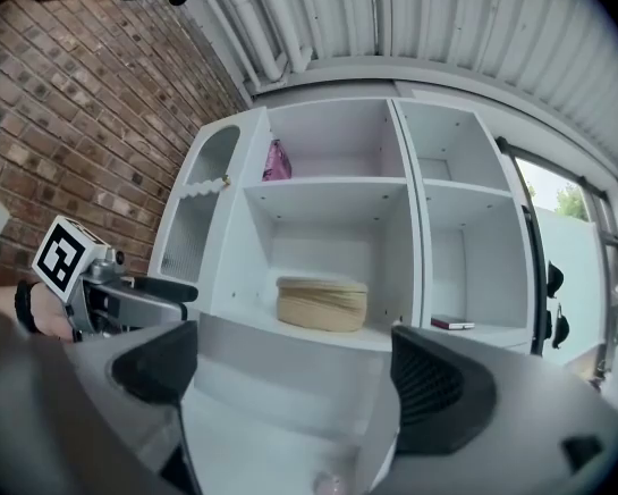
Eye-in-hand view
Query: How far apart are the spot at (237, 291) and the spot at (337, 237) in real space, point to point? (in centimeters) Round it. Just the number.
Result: 35
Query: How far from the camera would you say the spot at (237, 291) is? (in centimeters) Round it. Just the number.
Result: 42
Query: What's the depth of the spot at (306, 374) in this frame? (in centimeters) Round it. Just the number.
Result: 56
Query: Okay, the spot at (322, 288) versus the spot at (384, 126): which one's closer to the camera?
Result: spot at (322, 288)
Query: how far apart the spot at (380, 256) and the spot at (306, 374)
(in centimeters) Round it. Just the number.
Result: 50
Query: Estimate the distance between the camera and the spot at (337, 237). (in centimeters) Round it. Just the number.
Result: 57
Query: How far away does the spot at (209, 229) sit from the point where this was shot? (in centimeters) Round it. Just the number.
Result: 37
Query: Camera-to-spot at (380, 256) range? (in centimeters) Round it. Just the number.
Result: 52
